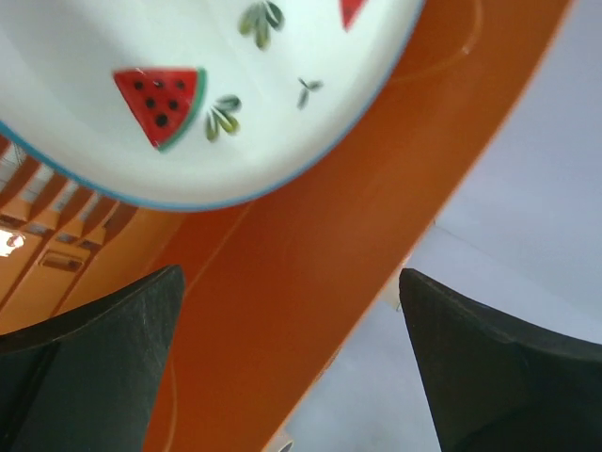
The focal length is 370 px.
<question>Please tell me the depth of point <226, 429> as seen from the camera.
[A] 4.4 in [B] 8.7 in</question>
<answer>B</answer>
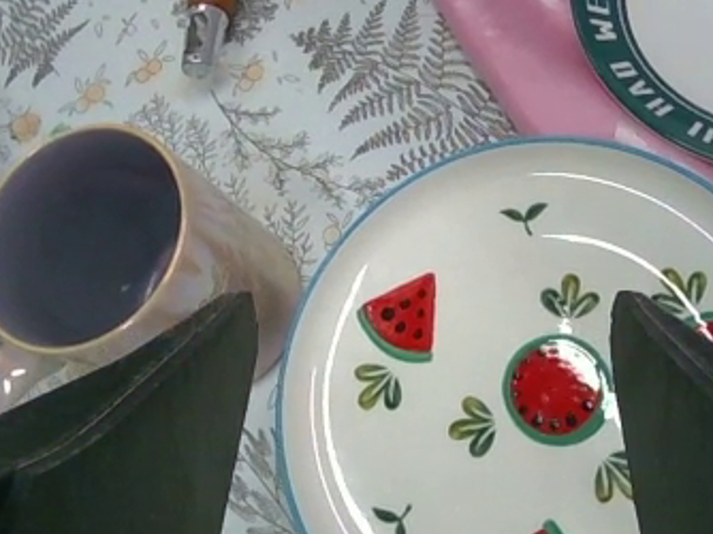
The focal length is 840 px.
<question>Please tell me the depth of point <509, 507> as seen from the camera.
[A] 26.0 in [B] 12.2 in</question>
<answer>B</answer>
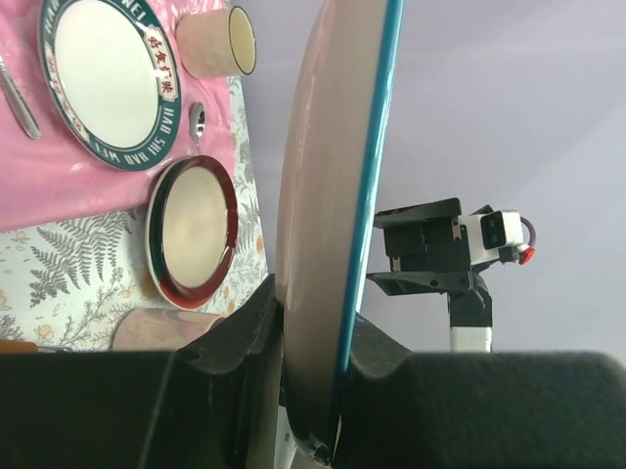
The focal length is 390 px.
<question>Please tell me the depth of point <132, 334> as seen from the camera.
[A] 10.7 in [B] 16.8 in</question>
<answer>B</answer>
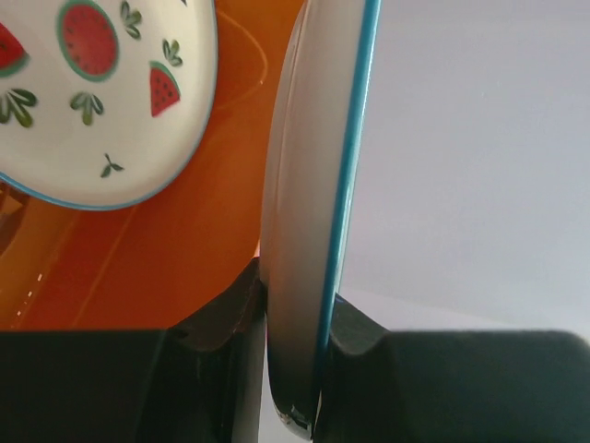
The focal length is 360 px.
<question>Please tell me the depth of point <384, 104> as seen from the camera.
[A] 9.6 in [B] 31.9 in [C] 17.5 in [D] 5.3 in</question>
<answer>C</answer>
